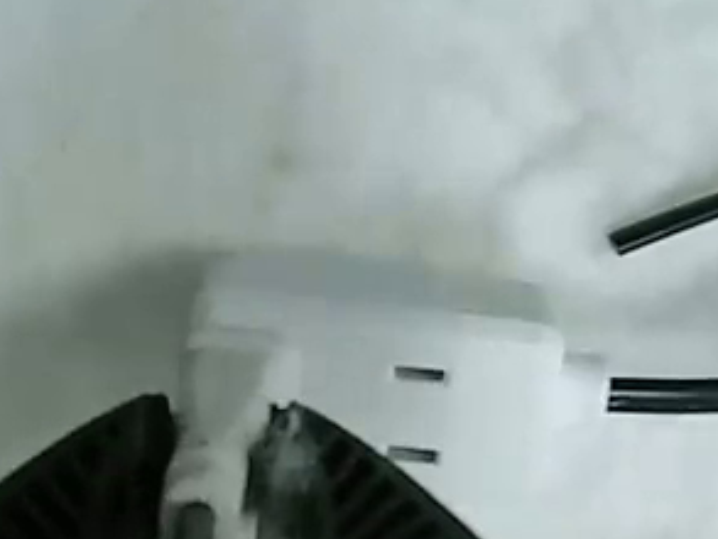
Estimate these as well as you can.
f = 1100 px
Query: In the actual world, the surface at (x=677, y=35) is how far from the surface at (x=677, y=300)? Give it in centimeters.
Result: Best guess: 3.9 centimeters.
Query: In this picture, how far from the camera is the surface at (x=677, y=35)? Give it in centimeters.
Result: 16.9 centimeters or so.
Query: Along the viewing direction, how far away is the surface at (x=464, y=459)? Give it in centimeters.
Result: About 15.2 centimeters.
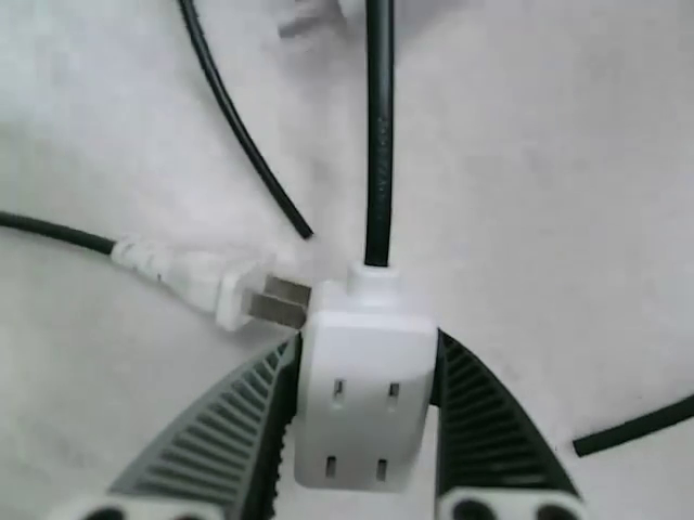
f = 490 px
Query: In the actual world, the surface at (x=416, y=190) is how far from the surface at (x=522, y=125)? Give it in centimeters.
Result: Best guess: 2.8 centimeters.
Query: In this picture, how far from the camera is the surface at (x=478, y=109)? Give it in centimeters.
Result: 11.4 centimeters or so.
Query: Along the viewing direction, how far away is the surface at (x=522, y=125)? Give it in centimeters.
Result: About 11.5 centimeters.
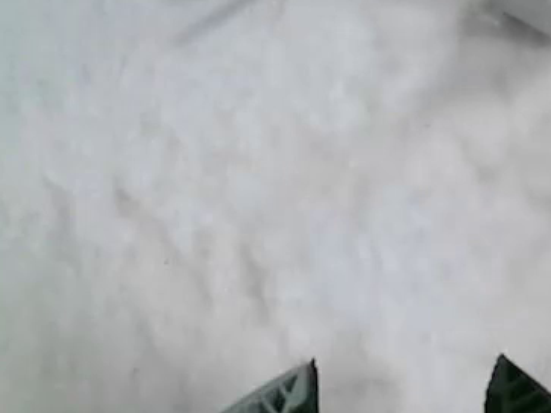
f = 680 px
Query: In the actual world, the surface at (x=465, y=129) is how far from the surface at (x=182, y=286)? Give it in centimeters.
Result: Best guess: 9.1 centimeters.
Query: In this picture, how far from the camera is the surface at (x=229, y=390)? Give it in centimeters.
Result: 18.2 centimeters or so.
Query: Along the viewing direction, how far away is the surface at (x=182, y=286)? Give it in centimeters.
Result: About 19.9 centimeters.
